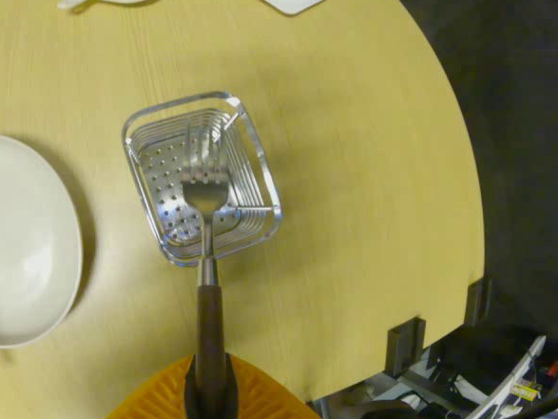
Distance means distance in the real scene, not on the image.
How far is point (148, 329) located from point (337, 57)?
39.1 centimetres

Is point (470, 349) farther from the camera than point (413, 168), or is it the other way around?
Point (470, 349)

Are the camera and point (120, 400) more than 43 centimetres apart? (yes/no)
No

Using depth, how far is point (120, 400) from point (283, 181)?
29.8 centimetres

